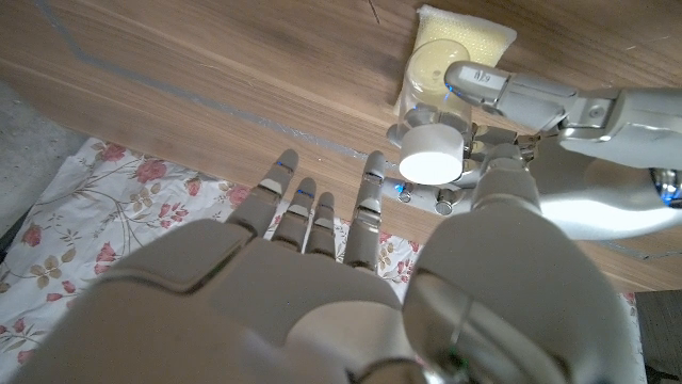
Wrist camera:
Q1. What is the distance between the camera and the spot at pixel (376,43)? Round it. Tell me briefly.
A1. 24 centimeters, roughly.

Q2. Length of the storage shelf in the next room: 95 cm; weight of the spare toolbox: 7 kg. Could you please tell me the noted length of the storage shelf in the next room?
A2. 95 cm

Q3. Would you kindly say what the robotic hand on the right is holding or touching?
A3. It is holding a clear container with a white lid.

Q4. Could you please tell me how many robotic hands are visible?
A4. Two robotic hands

Q5. How far would I have to move to get from the sponge at (469,30) to the spot at pixel (190,67) in a straight line? Round it. Tell me briefly.
A5. Roughly 33 centimeters in a straight line.

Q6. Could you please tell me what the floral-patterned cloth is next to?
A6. The floral-patterned cloth is next to the brown wood-grain surface.

